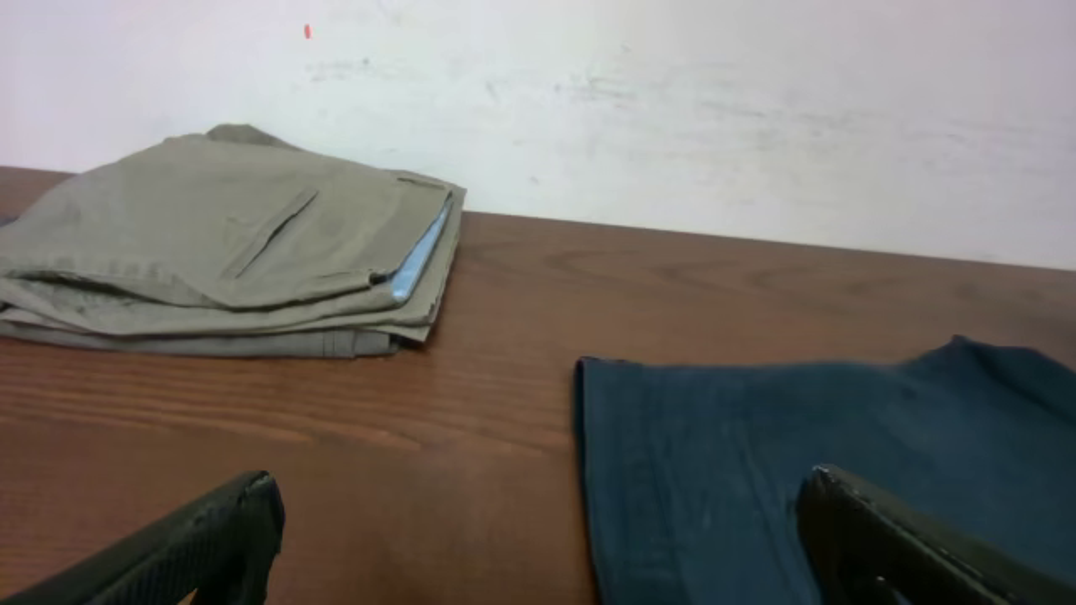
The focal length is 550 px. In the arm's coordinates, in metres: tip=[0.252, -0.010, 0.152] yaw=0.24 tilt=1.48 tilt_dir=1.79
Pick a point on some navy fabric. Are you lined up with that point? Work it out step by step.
Navy fabric: pixel (947, 426)
Where the gripper would land if it went straight down: below the picture
Gap right in the picture ≈ 0.307 m
Gap up in the picture ≈ 0.213 m
Picture right, in the arm's axes = (cos(yaw), sin(yaw)) = (cos(0.24), sin(0.24)) = (0.971, 0.238)
Picture up, in the arm's axes = (-sin(yaw), cos(yaw)) = (-0.238, 0.971)
Move = gap right × picture right + gap up × picture up = 0.307 × (0.971, 0.238) + 0.213 × (-0.238, 0.971) = (0.247, 0.280) m
New position = tip + move = (0.252, -0.010) + (0.247, 0.280) = (0.499, 0.270) m
Length of the move = √(0.247² + 0.280²) = 0.373 m
Lined up (within 0.02 m)? 0.373 ≥ 0.02, so no
